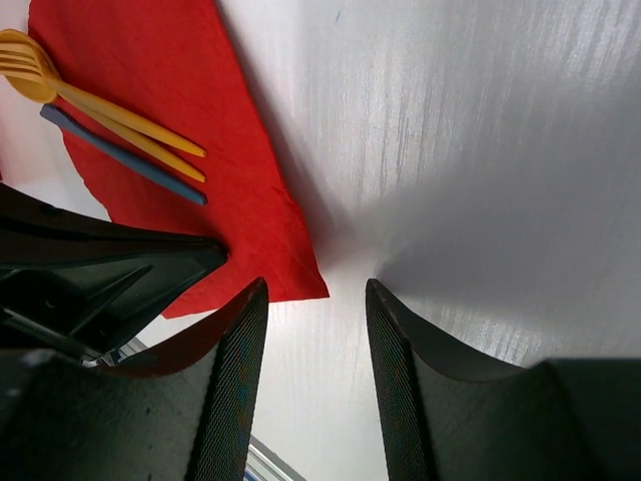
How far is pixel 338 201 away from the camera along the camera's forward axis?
0.477 feet

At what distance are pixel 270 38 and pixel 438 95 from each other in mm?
62

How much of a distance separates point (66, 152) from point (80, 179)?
22 millimetres

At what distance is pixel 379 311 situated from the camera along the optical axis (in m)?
0.113

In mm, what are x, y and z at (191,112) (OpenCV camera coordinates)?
(-58, -56, 173)

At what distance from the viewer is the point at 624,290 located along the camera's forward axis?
98mm

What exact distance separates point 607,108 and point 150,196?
22.3cm

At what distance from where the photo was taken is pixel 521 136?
0.321 ft

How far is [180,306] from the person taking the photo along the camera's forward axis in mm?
272

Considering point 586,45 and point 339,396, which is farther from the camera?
point 339,396

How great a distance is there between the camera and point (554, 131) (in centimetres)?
9.3

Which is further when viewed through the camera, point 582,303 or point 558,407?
point 582,303

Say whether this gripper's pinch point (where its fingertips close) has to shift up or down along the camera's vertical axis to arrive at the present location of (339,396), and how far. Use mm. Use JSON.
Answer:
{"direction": "down", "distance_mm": 63}

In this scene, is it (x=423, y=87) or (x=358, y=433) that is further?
(x=358, y=433)

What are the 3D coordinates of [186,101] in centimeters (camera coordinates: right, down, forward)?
(-6.0, -6.1, 17.2)

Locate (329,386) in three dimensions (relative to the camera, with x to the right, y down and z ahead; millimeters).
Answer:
(4, 77, 205)

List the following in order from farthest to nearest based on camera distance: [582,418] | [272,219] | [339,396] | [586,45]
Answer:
[339,396]
[272,219]
[586,45]
[582,418]

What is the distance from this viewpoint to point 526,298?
0.115m

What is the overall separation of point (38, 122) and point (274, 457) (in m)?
0.318

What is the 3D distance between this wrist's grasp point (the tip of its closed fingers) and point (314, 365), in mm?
73

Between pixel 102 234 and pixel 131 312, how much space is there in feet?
0.149

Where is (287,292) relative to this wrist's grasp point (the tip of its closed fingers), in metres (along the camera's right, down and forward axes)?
(-0.013, 0.006, 0.034)

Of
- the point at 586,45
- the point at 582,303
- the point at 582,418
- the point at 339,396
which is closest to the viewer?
the point at 582,418

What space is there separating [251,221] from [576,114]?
13.1cm

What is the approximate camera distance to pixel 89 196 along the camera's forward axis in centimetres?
30.4

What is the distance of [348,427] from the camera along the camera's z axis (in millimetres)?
212

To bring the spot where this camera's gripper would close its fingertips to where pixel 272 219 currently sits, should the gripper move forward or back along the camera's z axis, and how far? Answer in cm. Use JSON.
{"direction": "forward", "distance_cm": 2.0}
